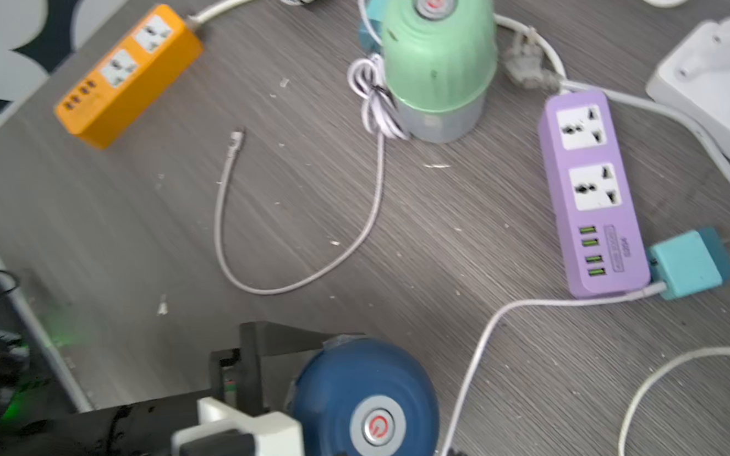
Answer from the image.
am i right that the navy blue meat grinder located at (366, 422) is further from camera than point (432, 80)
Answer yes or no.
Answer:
No
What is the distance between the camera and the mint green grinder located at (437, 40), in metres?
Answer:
0.253 metres
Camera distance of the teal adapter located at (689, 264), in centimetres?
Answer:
24.7 centimetres
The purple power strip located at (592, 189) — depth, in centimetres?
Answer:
27.6 centimetres
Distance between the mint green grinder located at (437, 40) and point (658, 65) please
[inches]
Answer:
9.1 inches
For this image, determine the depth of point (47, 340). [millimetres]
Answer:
405 millimetres
